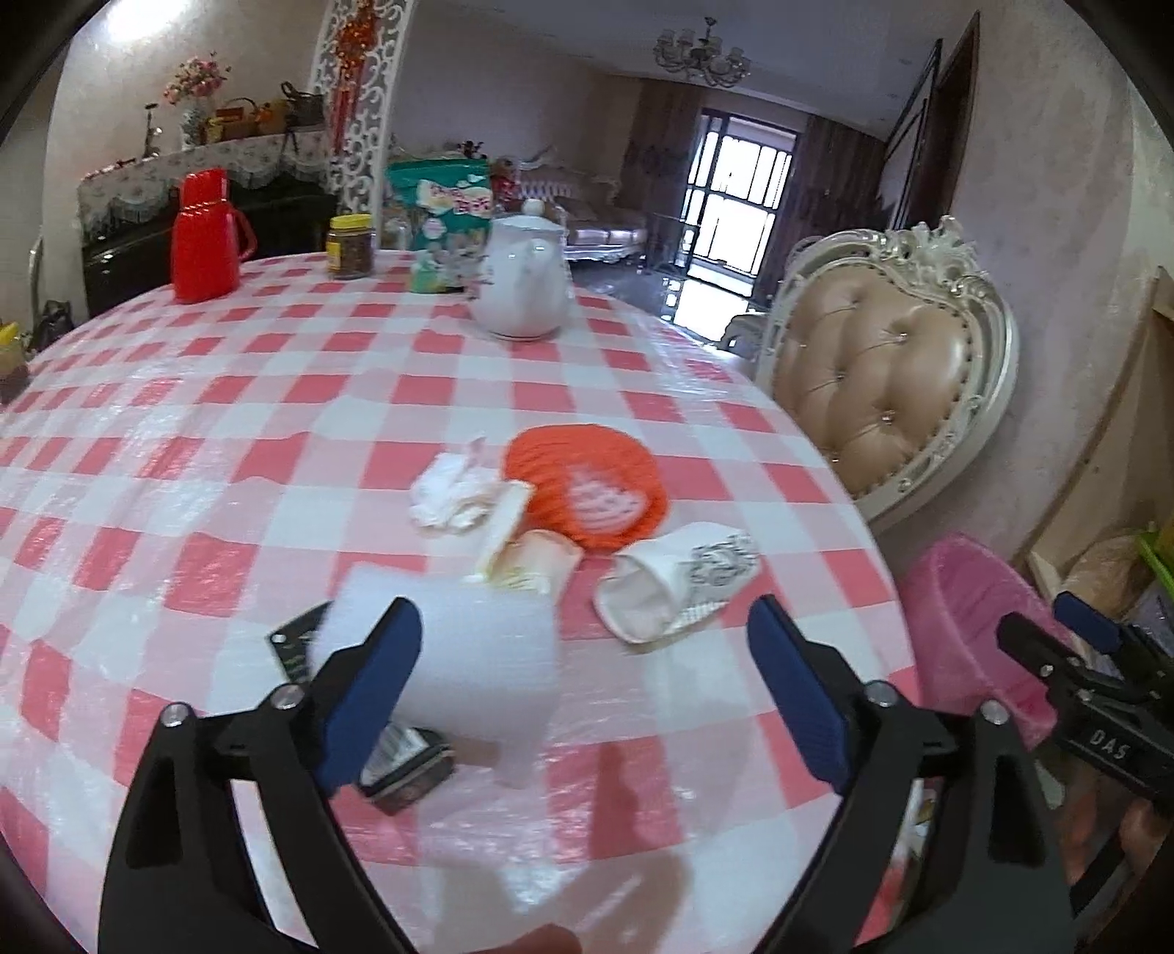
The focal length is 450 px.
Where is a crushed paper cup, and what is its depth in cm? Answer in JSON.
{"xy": [683, 580], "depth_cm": 20.7}
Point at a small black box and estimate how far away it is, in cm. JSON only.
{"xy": [404, 764], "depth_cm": 12.5}
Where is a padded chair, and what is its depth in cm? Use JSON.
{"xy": [888, 368], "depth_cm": 54.5}
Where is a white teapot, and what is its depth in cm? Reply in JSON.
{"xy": [525, 287], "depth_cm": 45.4}
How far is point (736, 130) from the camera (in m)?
3.910
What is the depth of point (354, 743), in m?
0.065
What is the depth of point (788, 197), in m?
3.791
